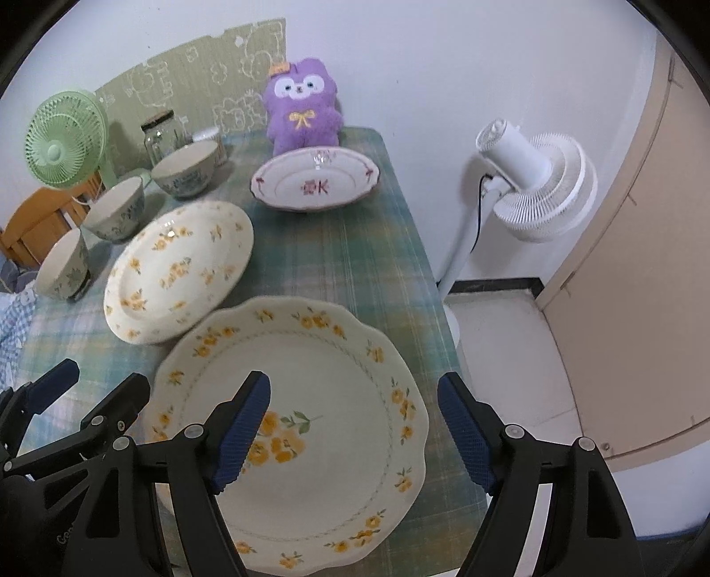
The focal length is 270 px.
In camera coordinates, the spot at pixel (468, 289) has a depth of 1118 mm.
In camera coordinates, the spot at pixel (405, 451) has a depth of 162 mm.
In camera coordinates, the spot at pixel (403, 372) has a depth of 184 mm.
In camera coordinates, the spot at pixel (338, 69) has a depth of 399 mm.
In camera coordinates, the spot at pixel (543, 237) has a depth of 446 mm.
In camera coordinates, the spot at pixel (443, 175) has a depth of 641 mm.
